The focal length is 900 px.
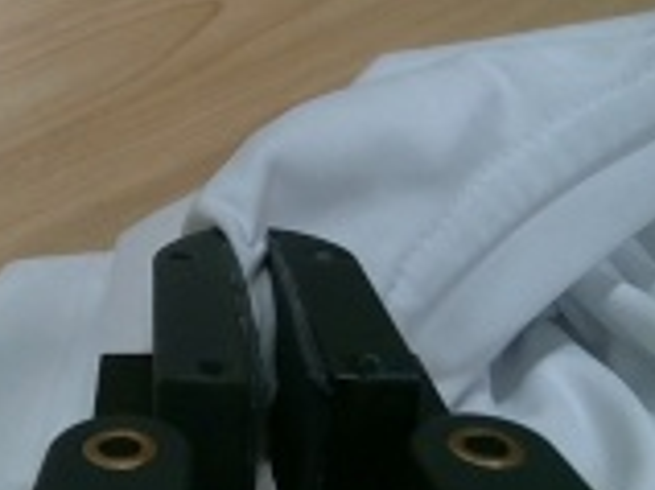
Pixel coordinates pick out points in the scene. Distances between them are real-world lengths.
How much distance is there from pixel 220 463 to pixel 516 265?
0.064 meters

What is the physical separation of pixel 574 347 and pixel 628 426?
0.017m

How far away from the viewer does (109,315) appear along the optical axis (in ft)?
0.490

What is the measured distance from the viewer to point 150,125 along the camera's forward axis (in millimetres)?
189

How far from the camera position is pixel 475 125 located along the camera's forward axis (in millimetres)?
127

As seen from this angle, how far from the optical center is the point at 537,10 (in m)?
0.236

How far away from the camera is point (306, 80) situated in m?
0.206

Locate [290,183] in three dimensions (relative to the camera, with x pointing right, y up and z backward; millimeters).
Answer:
(-5, 8, -119)

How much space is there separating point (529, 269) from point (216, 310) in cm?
5.6

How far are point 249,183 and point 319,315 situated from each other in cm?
3.5

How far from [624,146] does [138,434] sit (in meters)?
0.085

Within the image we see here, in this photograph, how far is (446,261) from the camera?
0.122m

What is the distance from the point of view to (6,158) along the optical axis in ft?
0.577

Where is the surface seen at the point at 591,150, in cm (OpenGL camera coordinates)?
(3.4, 1.3, -12.6)

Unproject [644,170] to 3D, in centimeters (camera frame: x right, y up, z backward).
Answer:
(4.3, 1.0, -13.5)

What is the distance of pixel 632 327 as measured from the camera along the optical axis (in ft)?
0.554

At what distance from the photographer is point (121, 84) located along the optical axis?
194 millimetres
